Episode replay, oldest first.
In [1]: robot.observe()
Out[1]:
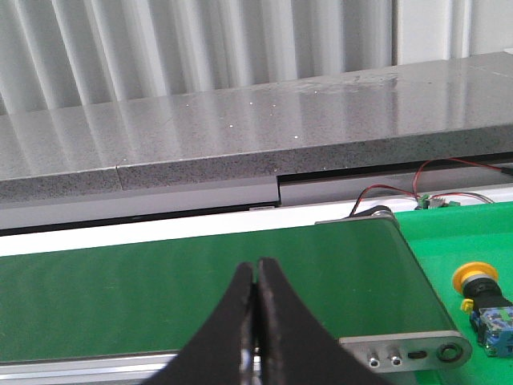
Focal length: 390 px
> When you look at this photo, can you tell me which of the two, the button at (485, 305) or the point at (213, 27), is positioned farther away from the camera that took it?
the point at (213, 27)
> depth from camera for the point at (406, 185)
~0.58 metres
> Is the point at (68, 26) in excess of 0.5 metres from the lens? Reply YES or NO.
YES
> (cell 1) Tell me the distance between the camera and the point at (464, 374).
~0.30 metres
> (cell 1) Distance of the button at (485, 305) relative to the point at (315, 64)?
~0.82 metres
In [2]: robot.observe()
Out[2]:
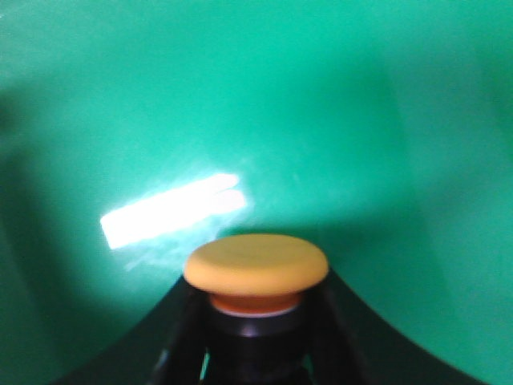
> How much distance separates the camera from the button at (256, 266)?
~0.09 metres
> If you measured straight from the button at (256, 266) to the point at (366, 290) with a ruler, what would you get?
~0.06 metres
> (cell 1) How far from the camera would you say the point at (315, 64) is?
~1.03 metres
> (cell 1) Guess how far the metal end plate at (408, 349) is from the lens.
~0.25 metres
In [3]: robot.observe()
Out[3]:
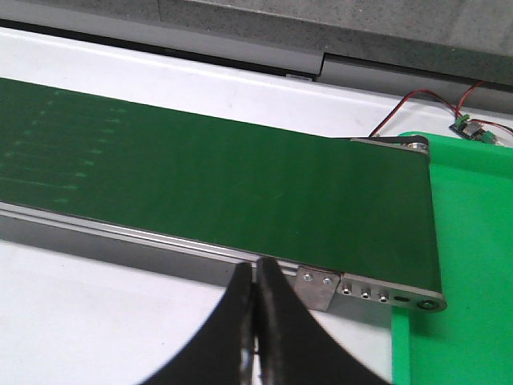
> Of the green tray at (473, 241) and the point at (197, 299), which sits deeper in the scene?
the green tray at (473, 241)
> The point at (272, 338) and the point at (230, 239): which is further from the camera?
the point at (230, 239)
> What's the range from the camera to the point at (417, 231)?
~0.33 metres
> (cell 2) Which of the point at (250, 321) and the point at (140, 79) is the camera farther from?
the point at (140, 79)
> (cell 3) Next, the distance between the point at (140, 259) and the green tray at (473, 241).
~0.33 metres
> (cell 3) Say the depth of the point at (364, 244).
~0.32 metres
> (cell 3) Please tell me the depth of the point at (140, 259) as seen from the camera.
~0.36 metres
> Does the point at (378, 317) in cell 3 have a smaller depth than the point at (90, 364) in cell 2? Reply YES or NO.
NO
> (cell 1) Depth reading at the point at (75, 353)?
~0.28 metres
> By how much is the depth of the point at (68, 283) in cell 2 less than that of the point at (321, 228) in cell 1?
0.25 metres
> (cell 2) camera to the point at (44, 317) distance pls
~0.14 metres
